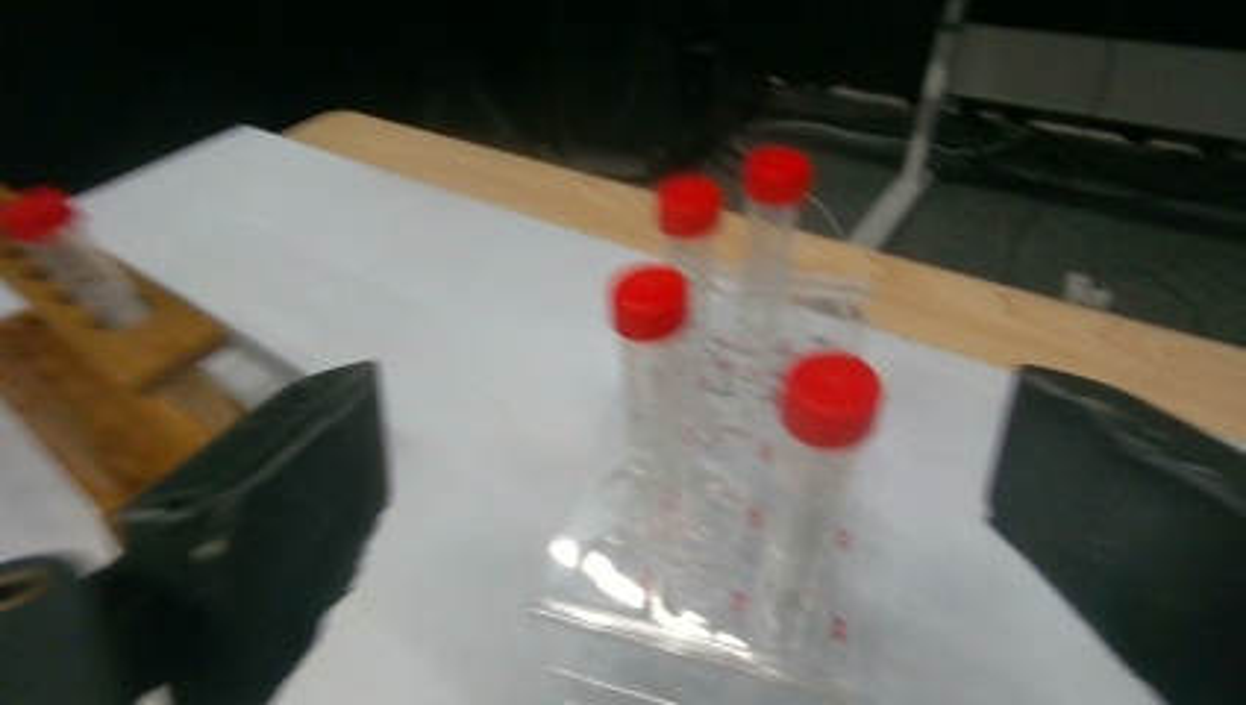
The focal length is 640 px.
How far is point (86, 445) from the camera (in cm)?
29.0
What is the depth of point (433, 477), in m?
0.282
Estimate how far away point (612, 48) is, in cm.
144.9
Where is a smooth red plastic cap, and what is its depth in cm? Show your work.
Pixel: (777, 165)
Edge pixels: (744, 174), (812, 174)
Apparent span = 812 - 744 = 68 px
True span: about 2.1 cm
Distance from the camera = focal length * true span / apparent span = 640 * 2.1 / 68 = 19.8 cm
